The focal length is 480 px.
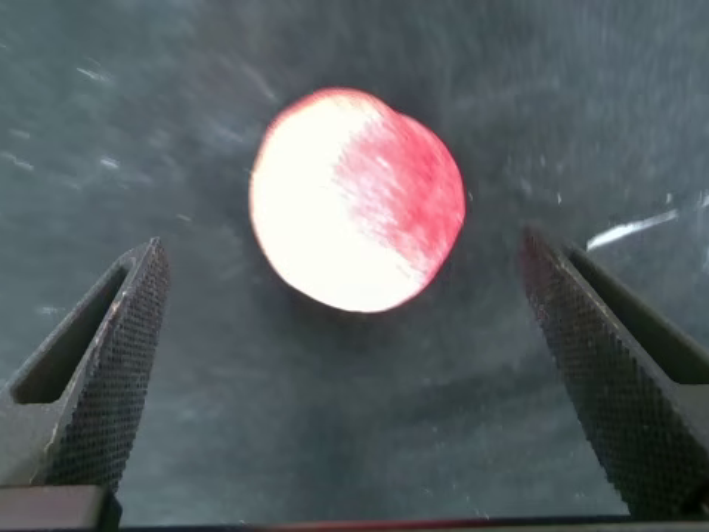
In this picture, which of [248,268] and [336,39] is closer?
[336,39]

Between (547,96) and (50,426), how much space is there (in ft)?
0.626

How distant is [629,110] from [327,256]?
0.470 ft

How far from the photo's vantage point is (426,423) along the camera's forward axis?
0.252 meters

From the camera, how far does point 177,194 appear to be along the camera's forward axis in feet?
0.590

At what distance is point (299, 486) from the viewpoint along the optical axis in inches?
10.25

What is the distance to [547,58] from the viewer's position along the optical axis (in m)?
0.182

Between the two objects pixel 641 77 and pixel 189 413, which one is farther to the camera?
pixel 189 413

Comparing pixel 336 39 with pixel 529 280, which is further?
pixel 336 39

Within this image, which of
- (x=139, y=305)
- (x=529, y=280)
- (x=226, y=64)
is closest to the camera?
(x=139, y=305)

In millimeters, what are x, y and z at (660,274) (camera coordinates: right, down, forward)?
(139, 4, 233)

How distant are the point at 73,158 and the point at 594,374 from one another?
17.8 centimetres

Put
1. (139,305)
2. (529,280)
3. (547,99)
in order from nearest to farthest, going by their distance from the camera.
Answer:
(139,305), (529,280), (547,99)

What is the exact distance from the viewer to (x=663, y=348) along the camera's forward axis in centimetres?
8.9

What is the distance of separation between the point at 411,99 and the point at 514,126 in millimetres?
43

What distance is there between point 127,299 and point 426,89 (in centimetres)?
13.3

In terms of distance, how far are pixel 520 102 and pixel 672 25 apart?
58 millimetres

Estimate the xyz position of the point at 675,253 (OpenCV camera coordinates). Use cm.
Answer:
(14.3, -0.6, 22.9)

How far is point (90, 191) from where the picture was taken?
17.4 cm

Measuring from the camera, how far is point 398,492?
27.4 centimetres

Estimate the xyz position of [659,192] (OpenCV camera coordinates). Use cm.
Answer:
(12.8, -3.1, 21.4)

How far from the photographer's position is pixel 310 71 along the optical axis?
0.170 m

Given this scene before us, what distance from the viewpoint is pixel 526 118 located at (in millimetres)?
190
